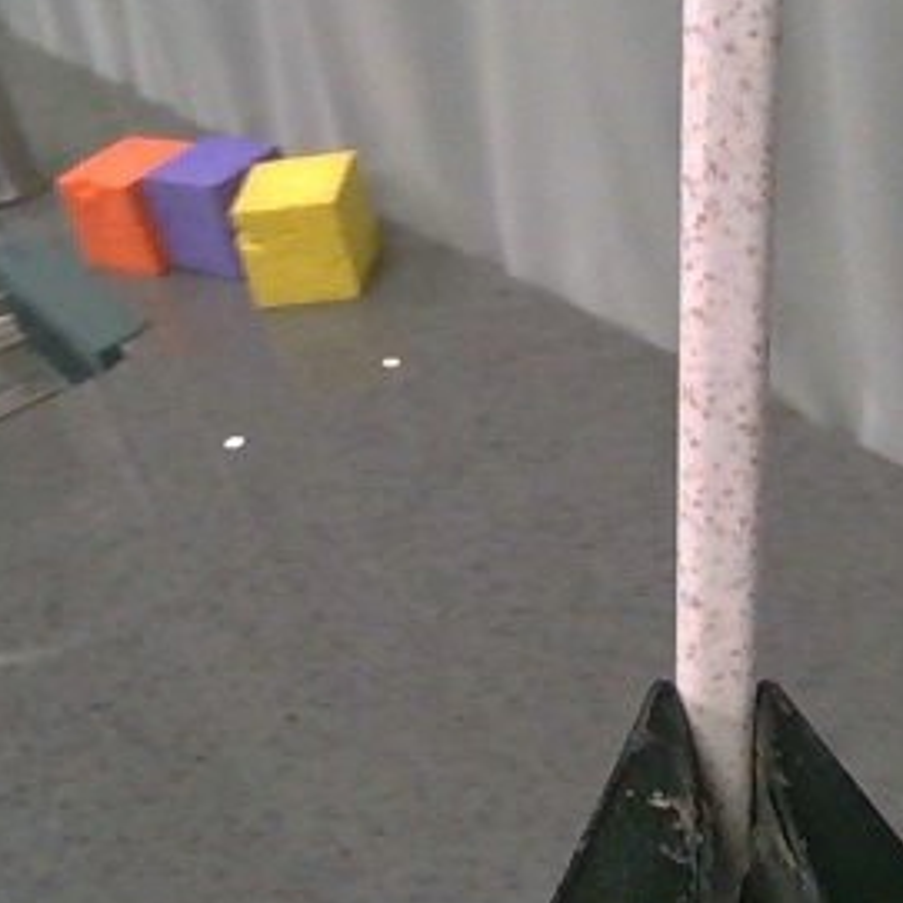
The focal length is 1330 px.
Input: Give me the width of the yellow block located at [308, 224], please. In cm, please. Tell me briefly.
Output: Just about 7.7 centimetres.
